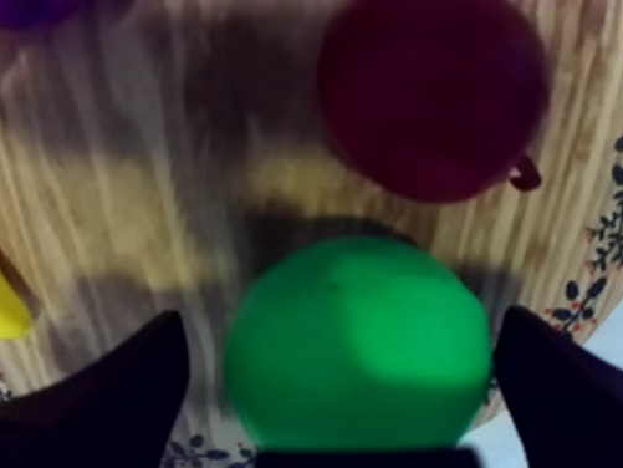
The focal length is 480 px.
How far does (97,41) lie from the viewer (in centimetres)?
11.7

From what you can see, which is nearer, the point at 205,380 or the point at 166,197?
the point at 166,197

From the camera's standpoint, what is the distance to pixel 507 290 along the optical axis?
0.507 ft

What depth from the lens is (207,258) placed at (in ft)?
0.486

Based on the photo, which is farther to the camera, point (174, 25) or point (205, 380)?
point (205, 380)

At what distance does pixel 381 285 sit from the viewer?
0.349ft

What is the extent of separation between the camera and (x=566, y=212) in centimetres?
14.1

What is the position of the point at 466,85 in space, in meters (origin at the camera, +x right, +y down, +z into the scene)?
(0.033, -0.032, 0.095)

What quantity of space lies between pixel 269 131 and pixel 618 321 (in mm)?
163

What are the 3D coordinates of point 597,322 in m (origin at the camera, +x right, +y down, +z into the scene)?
(0.108, 0.034, 0.158)

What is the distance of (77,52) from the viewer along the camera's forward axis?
11.8cm

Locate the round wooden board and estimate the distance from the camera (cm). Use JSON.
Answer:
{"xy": [118, 199], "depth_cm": 13.9}

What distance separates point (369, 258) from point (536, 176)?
0.064 m

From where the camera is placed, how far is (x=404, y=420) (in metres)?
0.103

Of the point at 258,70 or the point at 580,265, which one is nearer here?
the point at 258,70

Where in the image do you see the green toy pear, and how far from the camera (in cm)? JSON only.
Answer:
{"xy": [356, 356], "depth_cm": 10.2}

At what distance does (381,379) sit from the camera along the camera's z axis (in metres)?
0.102
